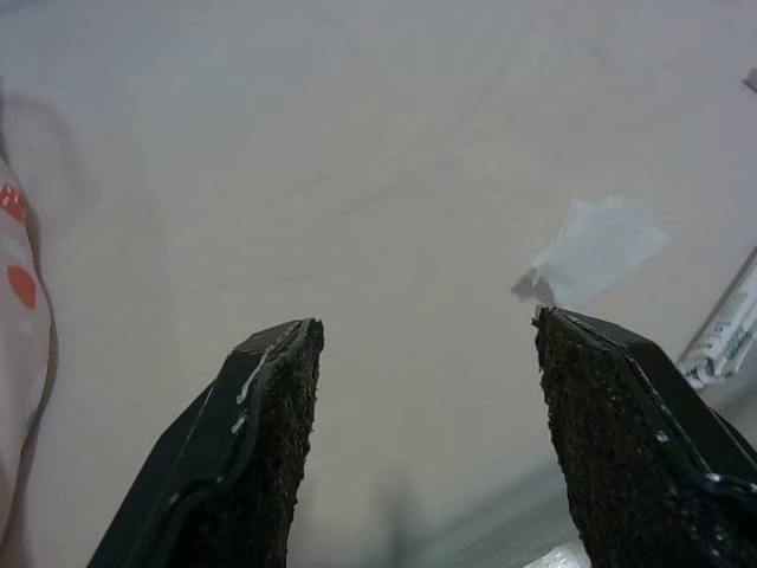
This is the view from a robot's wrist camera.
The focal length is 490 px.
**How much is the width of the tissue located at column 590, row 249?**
58 millimetres

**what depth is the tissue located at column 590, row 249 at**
343 millimetres

